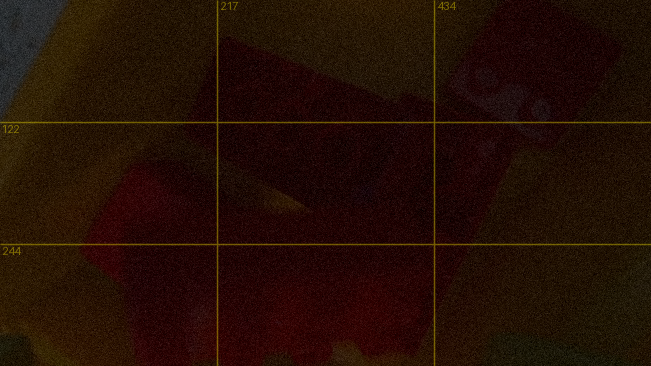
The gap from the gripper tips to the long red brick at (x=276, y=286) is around 19 mm.
